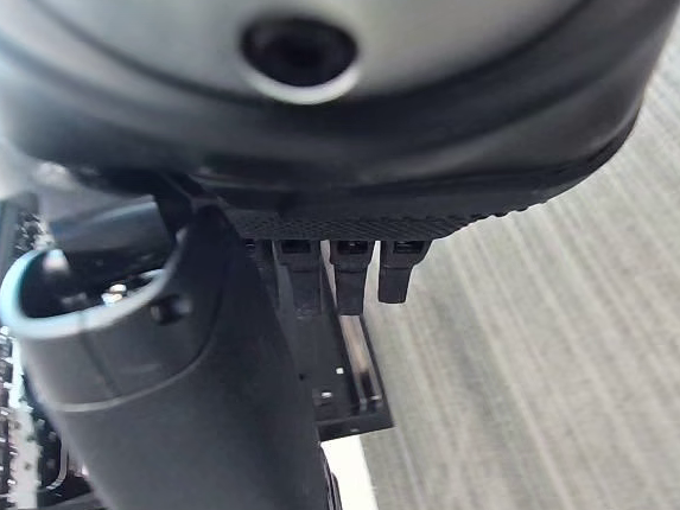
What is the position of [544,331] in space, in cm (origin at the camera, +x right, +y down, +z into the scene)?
(32.7, 12.4, 58.6)

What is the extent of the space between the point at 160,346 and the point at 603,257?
0.661 metres

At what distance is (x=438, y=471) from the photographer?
25.68 inches

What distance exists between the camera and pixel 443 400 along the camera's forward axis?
0.669 meters

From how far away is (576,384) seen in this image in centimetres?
54.7

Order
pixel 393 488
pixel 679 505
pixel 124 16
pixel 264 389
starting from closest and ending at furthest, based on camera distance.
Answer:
1. pixel 124 16
2. pixel 264 389
3. pixel 679 505
4. pixel 393 488

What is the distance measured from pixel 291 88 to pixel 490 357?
0.672 metres

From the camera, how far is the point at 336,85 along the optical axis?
4.8 cm

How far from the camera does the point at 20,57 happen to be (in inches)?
1.58

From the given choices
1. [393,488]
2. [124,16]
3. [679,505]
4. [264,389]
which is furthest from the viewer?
[393,488]

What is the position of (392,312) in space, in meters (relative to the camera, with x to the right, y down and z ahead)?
(0.112, 0.126, 0.776)

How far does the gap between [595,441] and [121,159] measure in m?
0.676

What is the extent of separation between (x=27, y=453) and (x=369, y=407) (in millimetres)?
382

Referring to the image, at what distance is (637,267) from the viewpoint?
0.528 m

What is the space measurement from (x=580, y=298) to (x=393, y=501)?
511mm

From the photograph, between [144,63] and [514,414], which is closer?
[144,63]

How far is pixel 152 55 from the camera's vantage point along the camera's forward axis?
0.139 ft

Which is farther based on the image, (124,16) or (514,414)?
(514,414)

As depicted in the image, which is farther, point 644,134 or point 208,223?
point 644,134

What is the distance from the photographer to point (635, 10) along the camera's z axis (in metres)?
0.046

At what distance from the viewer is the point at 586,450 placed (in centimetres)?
52.3

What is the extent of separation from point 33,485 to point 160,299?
1.664 feet

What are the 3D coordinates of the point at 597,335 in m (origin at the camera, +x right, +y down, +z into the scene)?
(0.381, 0.120, 0.542)
